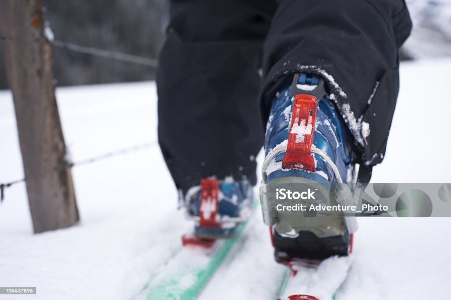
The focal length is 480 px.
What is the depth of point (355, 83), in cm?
62.7
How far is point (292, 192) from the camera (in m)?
0.568
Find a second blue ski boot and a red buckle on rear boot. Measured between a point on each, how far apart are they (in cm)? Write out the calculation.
Second blue ski boot: pixel (307, 169), depth: about 56.4 cm
Red buckle on rear boot: pixel (301, 134), depth: about 56.8 cm
Difference across the image: about 4.2 cm
Depth difference = 56.8 - 56.4 = 0.4 cm
Straight-line distance = sqrt(difference across the image^2 + depth difference^2) = sqrt(4.2^2 + 0.4^2) = 4.2 cm
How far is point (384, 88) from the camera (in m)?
0.655
